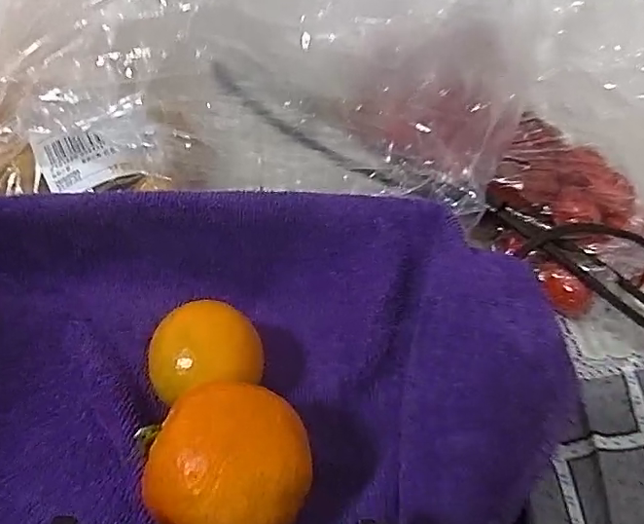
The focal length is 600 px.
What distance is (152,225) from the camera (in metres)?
0.200

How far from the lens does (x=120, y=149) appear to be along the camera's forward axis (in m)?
0.220

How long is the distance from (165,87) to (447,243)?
0.110m

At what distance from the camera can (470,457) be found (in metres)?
0.148

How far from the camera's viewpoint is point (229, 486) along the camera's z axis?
0.124 meters

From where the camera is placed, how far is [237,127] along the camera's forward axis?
0.723 feet

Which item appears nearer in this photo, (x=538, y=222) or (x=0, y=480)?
(x=0, y=480)

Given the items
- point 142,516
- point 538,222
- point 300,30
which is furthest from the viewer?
point 538,222

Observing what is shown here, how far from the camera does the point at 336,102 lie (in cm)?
21.0

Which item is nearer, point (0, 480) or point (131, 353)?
point (0, 480)

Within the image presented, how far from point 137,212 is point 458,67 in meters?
0.121

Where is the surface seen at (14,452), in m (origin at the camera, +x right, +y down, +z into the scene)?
(-0.091, 0.055, 0.155)

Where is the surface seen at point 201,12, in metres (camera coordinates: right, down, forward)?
(-0.037, -0.086, 0.189)

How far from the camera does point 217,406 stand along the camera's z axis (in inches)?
5.27

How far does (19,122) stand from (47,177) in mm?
26

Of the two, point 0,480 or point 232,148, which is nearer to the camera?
point 0,480

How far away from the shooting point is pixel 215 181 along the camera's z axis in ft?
0.727

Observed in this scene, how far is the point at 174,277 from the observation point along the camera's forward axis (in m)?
0.202

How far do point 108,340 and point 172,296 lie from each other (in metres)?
0.027

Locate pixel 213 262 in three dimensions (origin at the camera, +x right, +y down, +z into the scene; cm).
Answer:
(-3.6, 0.0, 20.2)

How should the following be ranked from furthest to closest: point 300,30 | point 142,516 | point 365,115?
point 365,115, point 300,30, point 142,516

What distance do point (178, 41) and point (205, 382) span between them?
0.117 metres

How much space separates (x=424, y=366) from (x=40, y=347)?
12.6cm
